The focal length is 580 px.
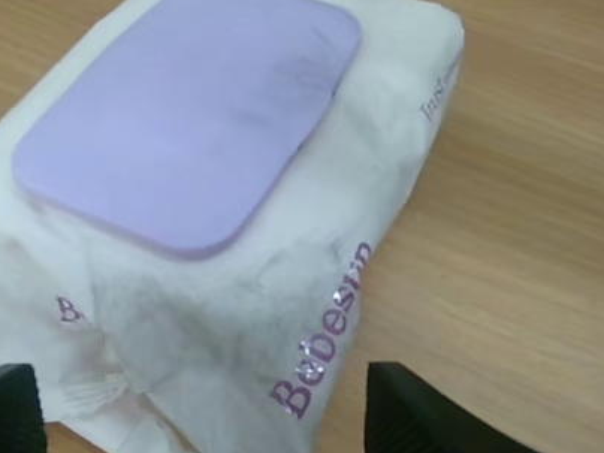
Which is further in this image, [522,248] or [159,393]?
[522,248]

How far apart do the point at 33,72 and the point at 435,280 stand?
0.204 m

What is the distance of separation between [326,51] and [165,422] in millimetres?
117

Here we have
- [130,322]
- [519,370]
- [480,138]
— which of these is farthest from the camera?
[480,138]

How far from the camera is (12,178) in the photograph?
14.9cm

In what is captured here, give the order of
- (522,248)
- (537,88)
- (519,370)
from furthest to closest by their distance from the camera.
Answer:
(537,88)
(522,248)
(519,370)

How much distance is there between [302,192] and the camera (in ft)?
0.508

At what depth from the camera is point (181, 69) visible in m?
0.172

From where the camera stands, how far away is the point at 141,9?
0.675 ft

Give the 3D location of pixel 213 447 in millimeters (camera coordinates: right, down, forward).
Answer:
(-21, 52, 131)

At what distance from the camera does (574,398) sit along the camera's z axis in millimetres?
206

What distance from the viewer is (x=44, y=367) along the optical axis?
0.156 metres

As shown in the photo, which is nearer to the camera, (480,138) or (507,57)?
(480,138)

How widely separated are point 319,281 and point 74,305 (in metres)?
0.063

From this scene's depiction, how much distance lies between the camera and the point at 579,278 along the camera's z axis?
23.7 cm

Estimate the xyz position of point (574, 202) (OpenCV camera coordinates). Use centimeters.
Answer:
(11.8, -1.0, 26.2)

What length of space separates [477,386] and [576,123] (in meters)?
0.154

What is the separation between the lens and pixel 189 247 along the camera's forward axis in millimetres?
136

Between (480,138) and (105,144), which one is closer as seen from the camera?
(105,144)

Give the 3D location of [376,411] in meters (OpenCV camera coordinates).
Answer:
(0.014, 0.035, 0.109)

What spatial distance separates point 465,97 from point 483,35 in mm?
53

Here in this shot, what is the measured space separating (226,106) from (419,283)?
0.354 ft

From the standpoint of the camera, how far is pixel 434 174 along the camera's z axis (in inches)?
10.33
